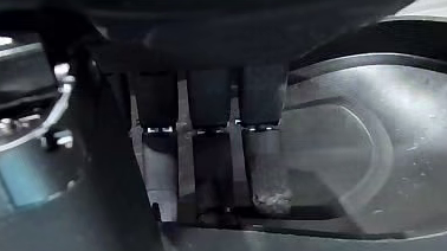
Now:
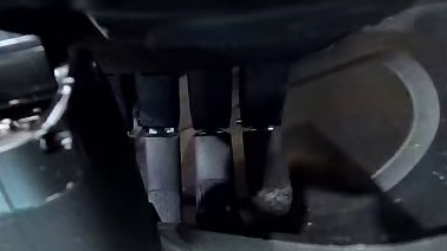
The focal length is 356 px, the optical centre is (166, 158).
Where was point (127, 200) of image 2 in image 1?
on the gripper
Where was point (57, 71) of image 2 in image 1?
on the gripper
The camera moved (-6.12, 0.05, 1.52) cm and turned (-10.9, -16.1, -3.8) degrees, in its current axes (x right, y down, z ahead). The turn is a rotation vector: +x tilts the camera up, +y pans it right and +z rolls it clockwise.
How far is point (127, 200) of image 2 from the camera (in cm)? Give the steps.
In image 1: it moves with the camera, so can't triangulate
Depth by eye ≈ 6.6 cm
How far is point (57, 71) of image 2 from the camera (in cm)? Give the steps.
In image 1: it moves with the camera, so can't triangulate
Depth by eye ≈ 5.8 cm
